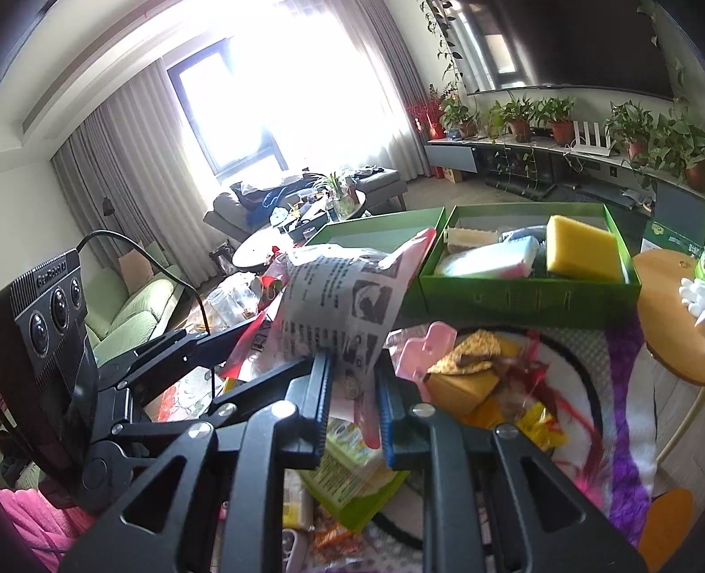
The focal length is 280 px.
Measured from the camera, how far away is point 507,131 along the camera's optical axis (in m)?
1.417

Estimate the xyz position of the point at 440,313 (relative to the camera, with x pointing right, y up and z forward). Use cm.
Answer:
(11.3, -3.5, 34.4)

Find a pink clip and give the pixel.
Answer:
[424,349]

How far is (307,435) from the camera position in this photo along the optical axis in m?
0.068

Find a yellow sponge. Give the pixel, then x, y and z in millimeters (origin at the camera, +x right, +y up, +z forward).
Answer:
(581, 248), at (242, 40, 215)

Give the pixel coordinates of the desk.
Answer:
[622,399]

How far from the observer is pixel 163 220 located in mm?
2167

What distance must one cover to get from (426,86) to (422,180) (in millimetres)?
993

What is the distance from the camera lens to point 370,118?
2358 mm

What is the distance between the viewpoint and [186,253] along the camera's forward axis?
7.810 ft

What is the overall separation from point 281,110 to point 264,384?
2751mm

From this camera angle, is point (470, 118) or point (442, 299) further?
point (470, 118)

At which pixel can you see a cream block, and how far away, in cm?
(469,237), 36.6 cm

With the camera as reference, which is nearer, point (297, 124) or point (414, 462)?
point (414, 462)

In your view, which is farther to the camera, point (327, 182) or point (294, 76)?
point (294, 76)

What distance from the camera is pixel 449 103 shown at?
1.750m

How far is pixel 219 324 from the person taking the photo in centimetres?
82.9

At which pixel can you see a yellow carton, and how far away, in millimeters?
[464, 381], 188 millimeters

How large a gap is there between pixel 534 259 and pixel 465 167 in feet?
6.639

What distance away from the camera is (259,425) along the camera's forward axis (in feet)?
0.215

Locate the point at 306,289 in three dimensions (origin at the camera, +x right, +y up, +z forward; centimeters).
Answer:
(-2.0, -0.1, 12.1)

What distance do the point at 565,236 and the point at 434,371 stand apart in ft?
0.669

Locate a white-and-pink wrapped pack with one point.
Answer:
[487,259]
